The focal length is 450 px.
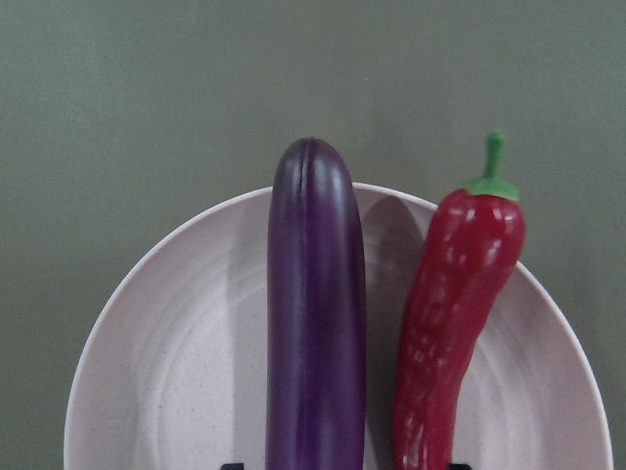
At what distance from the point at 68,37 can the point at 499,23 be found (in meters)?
0.238

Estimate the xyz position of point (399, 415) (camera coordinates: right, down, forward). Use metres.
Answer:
(0.038, 0.078, 0.201)

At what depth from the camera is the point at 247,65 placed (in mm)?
244

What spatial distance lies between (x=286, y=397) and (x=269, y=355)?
0.061 ft

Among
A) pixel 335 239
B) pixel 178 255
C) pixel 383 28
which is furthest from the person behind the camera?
pixel 383 28

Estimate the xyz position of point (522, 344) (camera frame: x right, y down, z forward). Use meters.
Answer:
(0.089, 0.045, 0.194)

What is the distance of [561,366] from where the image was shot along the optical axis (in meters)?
0.184

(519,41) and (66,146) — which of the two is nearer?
(519,41)

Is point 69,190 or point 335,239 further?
point 69,190

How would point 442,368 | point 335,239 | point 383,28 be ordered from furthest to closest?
point 383,28, point 442,368, point 335,239

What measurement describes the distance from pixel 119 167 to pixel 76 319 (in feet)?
0.275

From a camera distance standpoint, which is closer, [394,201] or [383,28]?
[394,201]

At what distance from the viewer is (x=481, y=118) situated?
222 millimetres

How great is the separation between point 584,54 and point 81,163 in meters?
0.265

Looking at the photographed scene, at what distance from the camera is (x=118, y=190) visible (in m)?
0.246

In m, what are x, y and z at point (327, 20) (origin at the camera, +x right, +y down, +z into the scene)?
(0.007, -0.115, 0.240)

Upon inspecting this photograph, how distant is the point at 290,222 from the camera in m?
0.168

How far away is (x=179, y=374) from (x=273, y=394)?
0.225ft

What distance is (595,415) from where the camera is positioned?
176mm

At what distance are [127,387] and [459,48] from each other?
0.761 ft

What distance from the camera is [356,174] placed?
22.7 cm

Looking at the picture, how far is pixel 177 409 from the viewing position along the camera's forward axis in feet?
0.721

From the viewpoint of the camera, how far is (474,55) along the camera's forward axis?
22.6 centimetres
